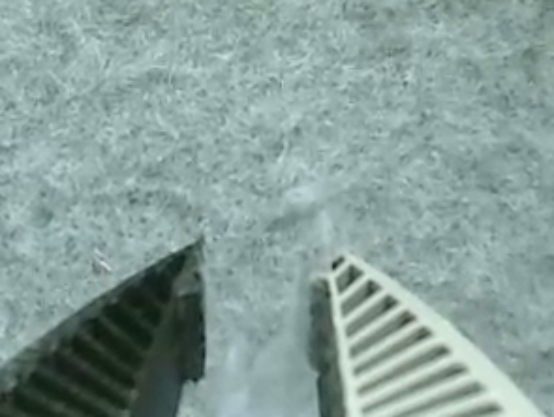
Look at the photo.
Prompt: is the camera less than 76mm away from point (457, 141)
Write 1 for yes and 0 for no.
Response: 0

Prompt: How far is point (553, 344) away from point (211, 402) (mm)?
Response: About 62mm

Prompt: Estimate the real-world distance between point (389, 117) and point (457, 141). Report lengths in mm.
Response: About 14mm

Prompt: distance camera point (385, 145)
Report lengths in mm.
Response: About 164mm

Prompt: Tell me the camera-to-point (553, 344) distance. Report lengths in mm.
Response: About 153mm

